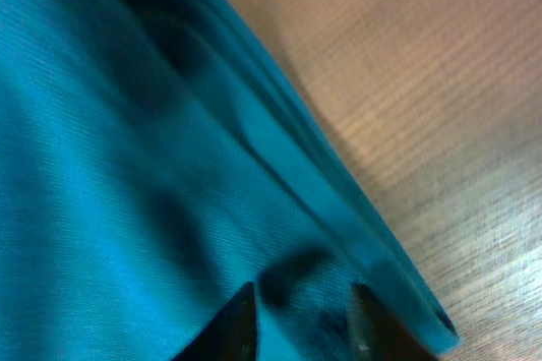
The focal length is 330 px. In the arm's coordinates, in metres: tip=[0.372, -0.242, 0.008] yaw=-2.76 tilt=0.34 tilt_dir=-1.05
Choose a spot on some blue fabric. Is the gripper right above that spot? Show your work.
Blue fabric: at (175, 192)
Where the gripper would land: (313, 275)
Gap right in the image ≈ -0.048 m
Gap up in the image ≈ 0.027 m
Image right, in the arm's axes = (cos(yaw), sin(yaw)) = (cos(-2.76), sin(-2.76)) = (-0.928, -0.372)
Image up, in the arm's axes = (-sin(yaw), cos(yaw)) = (0.372, -0.928)
Move = gap right × image right + gap up × image up = -0.048 × (-0.928, -0.372) + 0.027 × (0.372, -0.928) = (0.055, -0.007) m
New position = tip + move = (0.372, -0.242) + (0.055, -0.007) = (0.427, -0.249) m
Distance to move = √(0.055² + (-0.007)²) = 0.055 m
Lined up (within 0.02 m)? 0.055 ≥ 0.02, so no
